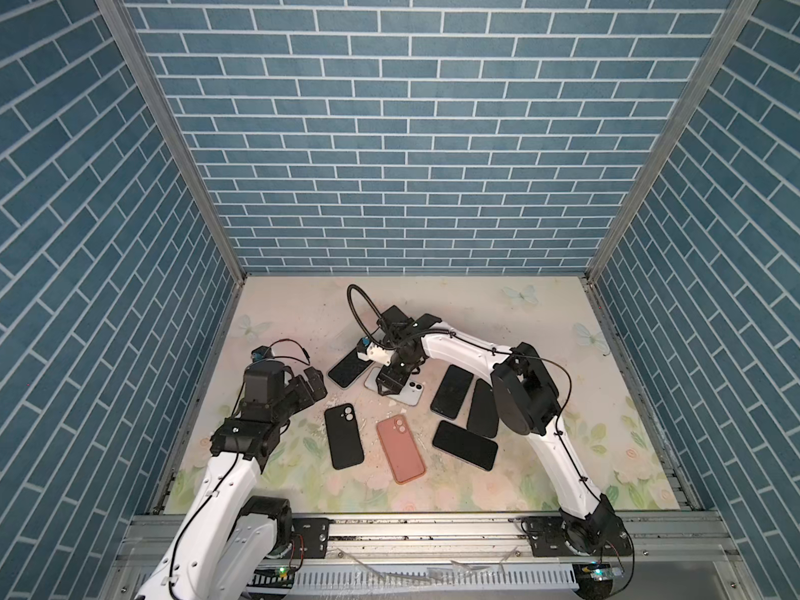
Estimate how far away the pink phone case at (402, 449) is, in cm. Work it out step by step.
Endpoints: (391, 418), (412, 480)
Actual size ≈ 14.8 cm
Size in the image = √((412 − 391)² + (480 − 418)²) = 65 px
Focal length ≈ 370 px
Depth = focal length × actual size ÷ size in the image = 370 × 14.8 ÷ 65 = 84.2 cm
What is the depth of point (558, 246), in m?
1.18
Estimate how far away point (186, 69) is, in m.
0.80
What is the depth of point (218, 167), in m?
0.98
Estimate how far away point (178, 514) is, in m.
0.79
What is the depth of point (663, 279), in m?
0.94
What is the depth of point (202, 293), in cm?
105.4
